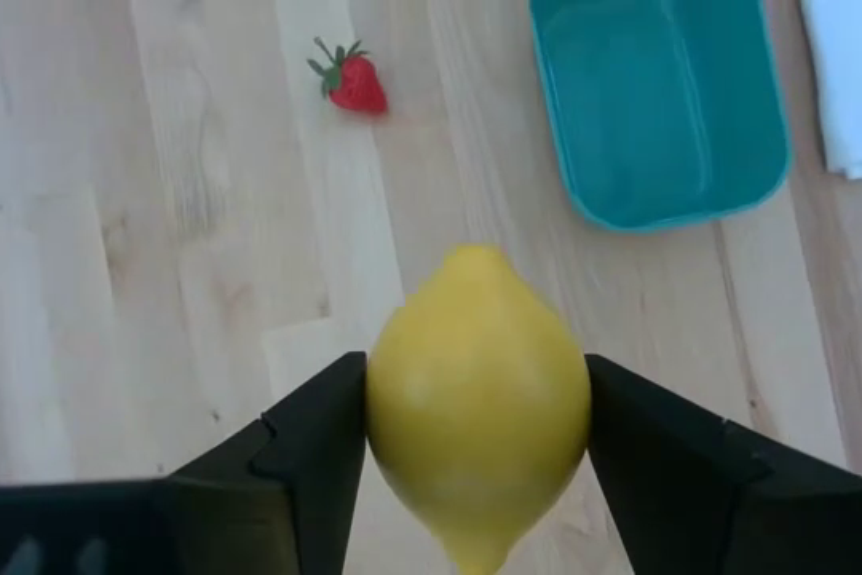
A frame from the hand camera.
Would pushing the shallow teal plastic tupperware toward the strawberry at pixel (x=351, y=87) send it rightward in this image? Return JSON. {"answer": "no"}
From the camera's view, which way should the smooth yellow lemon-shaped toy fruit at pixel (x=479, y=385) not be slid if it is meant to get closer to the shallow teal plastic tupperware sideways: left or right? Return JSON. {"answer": "left"}
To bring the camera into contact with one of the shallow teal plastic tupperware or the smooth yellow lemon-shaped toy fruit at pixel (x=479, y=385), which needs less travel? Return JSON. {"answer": "the smooth yellow lemon-shaped toy fruit"}
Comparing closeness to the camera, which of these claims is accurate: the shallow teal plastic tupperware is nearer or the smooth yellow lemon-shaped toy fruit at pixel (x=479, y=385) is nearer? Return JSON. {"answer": "the smooth yellow lemon-shaped toy fruit is nearer"}
